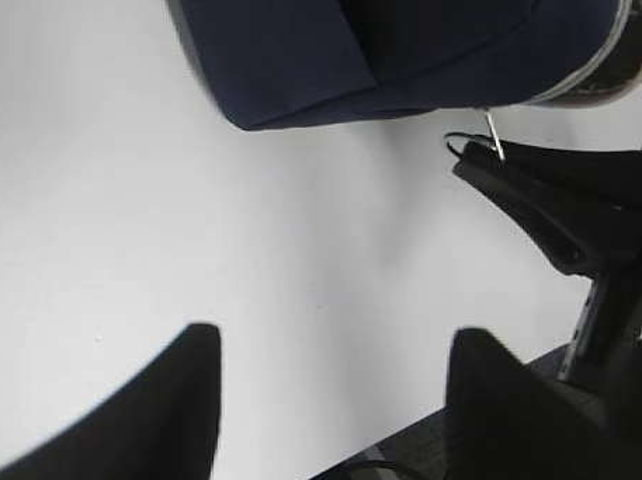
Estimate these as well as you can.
- How far left or right, up or down, and forward or back must the fingertips move to reach the bag at [357, 11] (cm)? Use a full sentence.
- The TCP reaches the bag at [357, 11] after a tool-frame translation of 0.7 cm to the right, 5.2 cm up and 14.0 cm forward.
